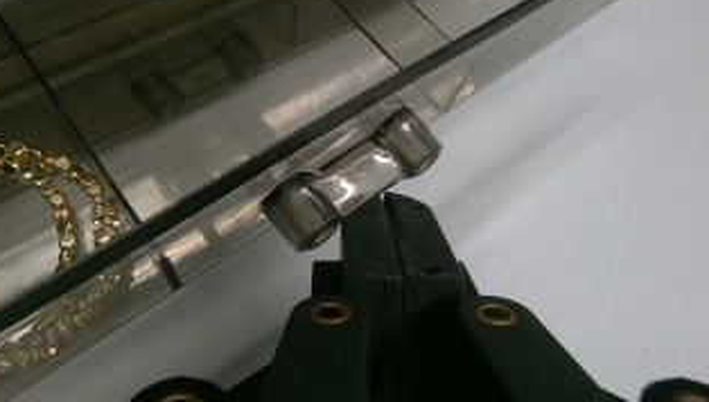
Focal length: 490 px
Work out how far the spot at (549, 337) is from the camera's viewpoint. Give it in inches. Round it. around 3 inches
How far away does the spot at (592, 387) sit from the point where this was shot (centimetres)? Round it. around 6 centimetres
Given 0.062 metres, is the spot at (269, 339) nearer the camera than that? no
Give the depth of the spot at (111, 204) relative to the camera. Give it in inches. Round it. around 5 inches
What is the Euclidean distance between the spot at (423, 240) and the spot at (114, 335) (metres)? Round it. around 0.09 metres
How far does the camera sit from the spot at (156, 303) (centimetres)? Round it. around 13 centimetres
